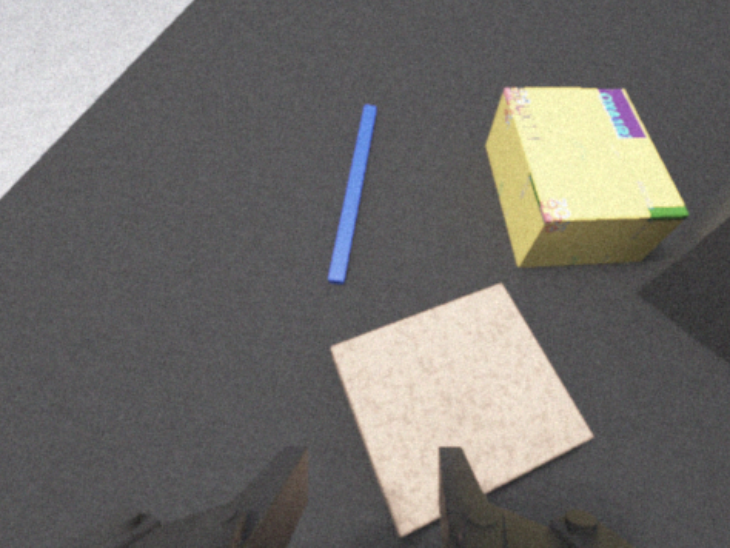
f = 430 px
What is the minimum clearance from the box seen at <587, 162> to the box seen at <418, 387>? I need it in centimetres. 2.8 cm
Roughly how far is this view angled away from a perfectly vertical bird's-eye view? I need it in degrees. 29°
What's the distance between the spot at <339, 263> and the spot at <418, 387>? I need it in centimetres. 8.5 cm
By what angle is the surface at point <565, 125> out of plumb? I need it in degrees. 90°
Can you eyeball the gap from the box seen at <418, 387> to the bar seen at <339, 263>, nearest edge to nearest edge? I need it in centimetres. 3.9 cm
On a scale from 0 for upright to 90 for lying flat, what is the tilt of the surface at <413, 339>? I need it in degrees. 90°
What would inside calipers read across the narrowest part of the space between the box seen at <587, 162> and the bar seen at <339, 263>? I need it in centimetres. 8.0 cm
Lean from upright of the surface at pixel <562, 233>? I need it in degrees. 0°
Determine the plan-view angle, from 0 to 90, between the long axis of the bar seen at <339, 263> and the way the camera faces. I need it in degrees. 8°
